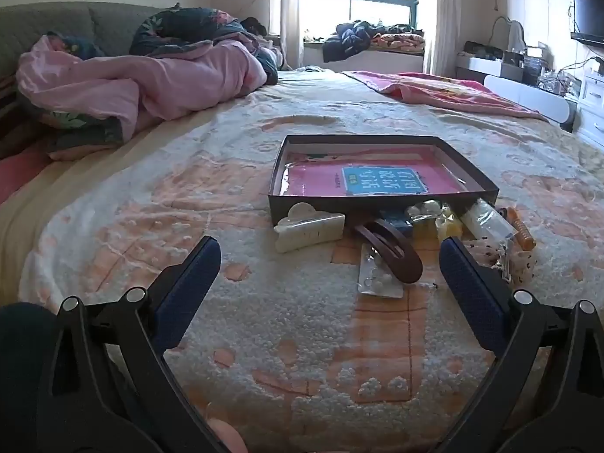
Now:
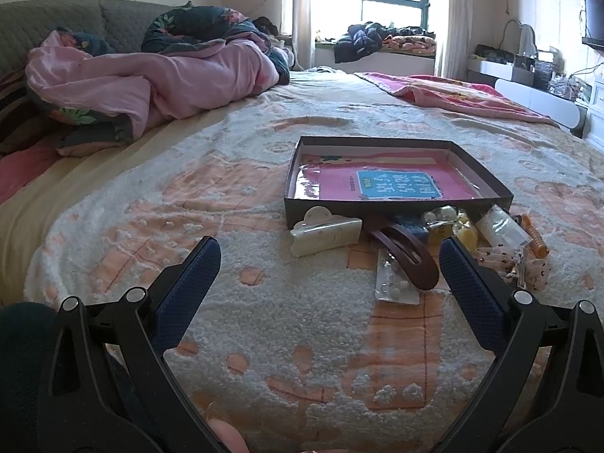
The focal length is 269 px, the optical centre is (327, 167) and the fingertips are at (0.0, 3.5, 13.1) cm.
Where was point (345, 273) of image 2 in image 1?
[329, 268]
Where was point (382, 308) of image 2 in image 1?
[365, 302]
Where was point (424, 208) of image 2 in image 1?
[408, 202]
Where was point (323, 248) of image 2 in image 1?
[307, 243]
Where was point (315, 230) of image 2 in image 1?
[298, 226]
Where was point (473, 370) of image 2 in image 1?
[459, 362]
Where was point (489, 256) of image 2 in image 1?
[473, 248]
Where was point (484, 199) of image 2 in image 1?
[469, 193]
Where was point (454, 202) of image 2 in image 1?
[438, 196]
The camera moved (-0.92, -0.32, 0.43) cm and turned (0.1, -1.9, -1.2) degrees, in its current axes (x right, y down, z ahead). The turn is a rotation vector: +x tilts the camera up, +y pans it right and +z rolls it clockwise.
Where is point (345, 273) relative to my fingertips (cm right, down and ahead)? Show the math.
In image 1: (329, 268)
Lens distortion: small
With the camera's turn undone = (329, 268) rotated by (-0.1, 1.9, 1.2) degrees = (336, 269)
Disparity in x = 336 - 345 = -9 px, too small to triangulate
Estimated depth: about 23.5 cm
Right of the camera: about 1.6 cm
Down from the camera: about 9.8 cm
Offset = (right, down, depth) - fingertips = (1.6, 9.8, 23.5) - (0.0, 3.5, 13.1) = (1.6, 6.3, 10.4) cm
Between the fingers? no
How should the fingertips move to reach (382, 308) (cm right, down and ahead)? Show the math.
In image 1: (365, 302)
Lens distortion: too large to triangulate
Estimated depth: about 20.0 cm
Right of the camera: about 4.6 cm
Down from the camera: about 11.9 cm
Offset = (right, down, depth) - fingertips = (4.6, 11.9, 20.0) - (0.0, 3.5, 13.1) = (4.6, 8.4, 6.9) cm
Between the fingers? no
